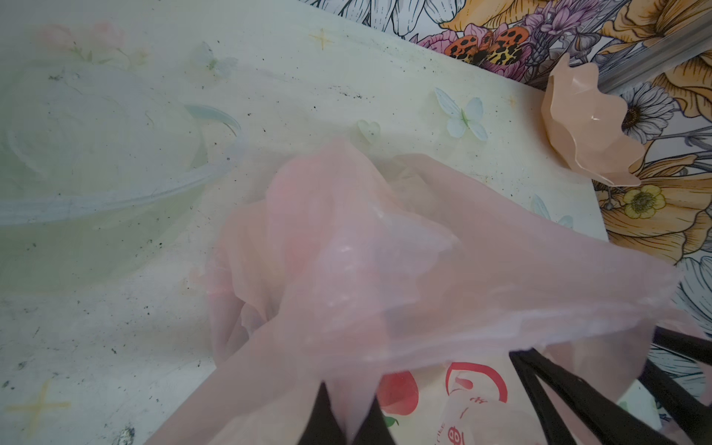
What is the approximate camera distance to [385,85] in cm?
36.9

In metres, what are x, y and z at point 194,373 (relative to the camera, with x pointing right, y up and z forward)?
(-0.128, -0.124, 0.208)

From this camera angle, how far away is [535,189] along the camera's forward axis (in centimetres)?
44.2

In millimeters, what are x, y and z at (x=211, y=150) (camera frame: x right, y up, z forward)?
(-139, 61, 257)

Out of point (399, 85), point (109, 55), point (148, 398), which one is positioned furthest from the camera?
point (399, 85)

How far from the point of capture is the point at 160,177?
0.234 meters

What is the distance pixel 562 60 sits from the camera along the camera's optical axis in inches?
18.11

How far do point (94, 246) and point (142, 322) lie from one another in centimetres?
7.0

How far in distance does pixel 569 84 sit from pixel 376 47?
1.389 ft

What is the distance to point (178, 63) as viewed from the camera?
0.873ft

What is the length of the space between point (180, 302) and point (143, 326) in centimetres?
2.8

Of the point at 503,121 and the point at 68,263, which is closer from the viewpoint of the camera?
the point at 68,263

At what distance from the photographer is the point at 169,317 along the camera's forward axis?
21.1cm

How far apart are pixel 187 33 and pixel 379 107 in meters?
0.241

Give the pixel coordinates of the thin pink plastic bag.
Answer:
(384, 269)

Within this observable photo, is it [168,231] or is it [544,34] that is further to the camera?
[544,34]

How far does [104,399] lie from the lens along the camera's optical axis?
0.186m

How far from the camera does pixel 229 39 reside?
29.5 centimetres
